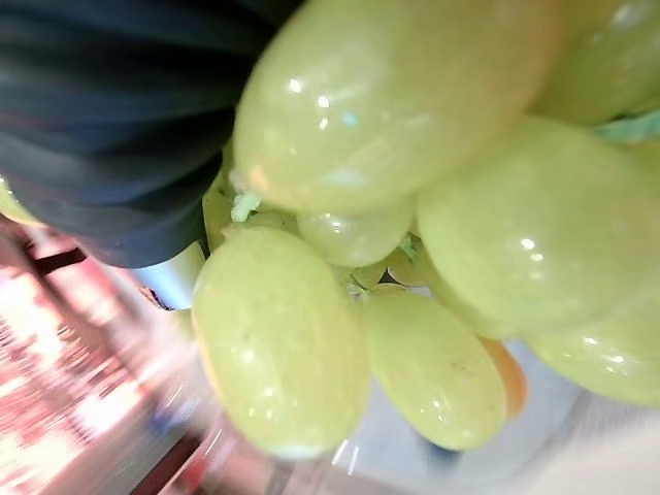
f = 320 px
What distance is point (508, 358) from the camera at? 10 cm.
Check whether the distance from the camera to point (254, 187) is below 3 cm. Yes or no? No
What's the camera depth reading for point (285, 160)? It's about 6 cm away.
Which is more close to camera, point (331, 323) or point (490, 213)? It looks like point (490, 213) is nearer.
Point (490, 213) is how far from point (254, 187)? Somewhere around 5 cm.
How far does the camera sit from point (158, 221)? The camera is 7 cm from point (158, 221).
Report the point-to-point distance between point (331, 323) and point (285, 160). ~5 cm
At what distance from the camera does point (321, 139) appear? Approximately 6 cm.
